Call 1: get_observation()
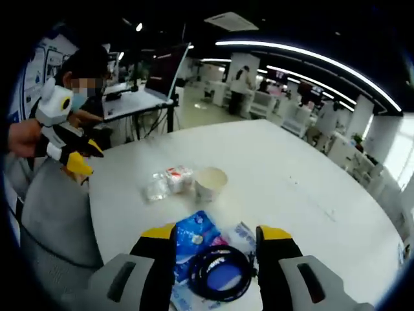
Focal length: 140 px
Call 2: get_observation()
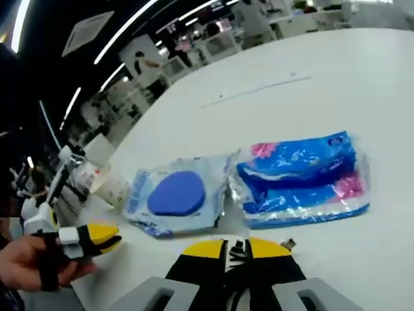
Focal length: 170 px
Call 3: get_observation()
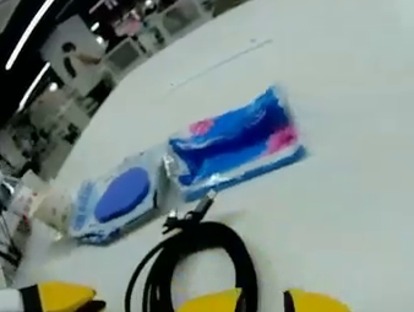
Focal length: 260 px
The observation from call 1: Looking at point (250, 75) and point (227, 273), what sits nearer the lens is point (227, 273).
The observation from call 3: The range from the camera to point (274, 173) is 0.7 ft.
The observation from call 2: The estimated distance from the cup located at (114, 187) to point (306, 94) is 1.3 ft.
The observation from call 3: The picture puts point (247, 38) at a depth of 1.7 ft.
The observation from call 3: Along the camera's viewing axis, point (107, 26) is 10.1 ft out.
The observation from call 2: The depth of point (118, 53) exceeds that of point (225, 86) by 10.6 ft.
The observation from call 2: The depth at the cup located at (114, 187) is 0.9 ft.
